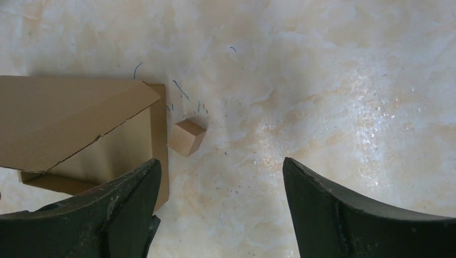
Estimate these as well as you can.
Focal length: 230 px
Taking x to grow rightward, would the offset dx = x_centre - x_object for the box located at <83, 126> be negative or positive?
positive
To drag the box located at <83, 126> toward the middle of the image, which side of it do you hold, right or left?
right
